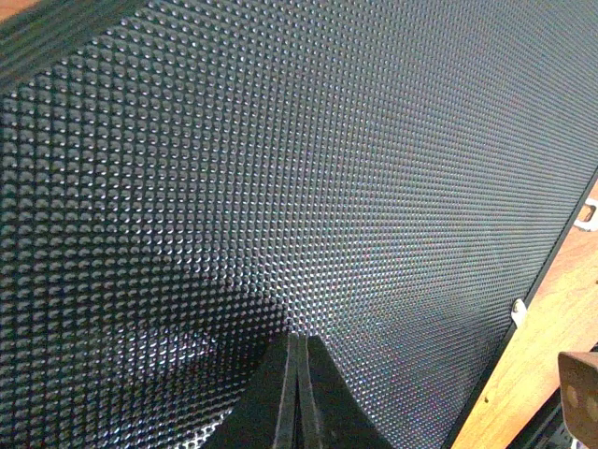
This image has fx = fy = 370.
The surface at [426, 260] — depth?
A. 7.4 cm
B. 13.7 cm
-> B. 13.7 cm
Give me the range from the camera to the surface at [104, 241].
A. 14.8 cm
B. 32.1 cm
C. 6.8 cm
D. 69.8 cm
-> C. 6.8 cm
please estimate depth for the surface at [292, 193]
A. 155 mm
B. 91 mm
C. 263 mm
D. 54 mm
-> B. 91 mm
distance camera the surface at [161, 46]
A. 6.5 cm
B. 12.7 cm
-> A. 6.5 cm
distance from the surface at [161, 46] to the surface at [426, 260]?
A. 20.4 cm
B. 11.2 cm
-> B. 11.2 cm
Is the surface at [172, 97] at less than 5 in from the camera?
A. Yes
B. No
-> A. Yes
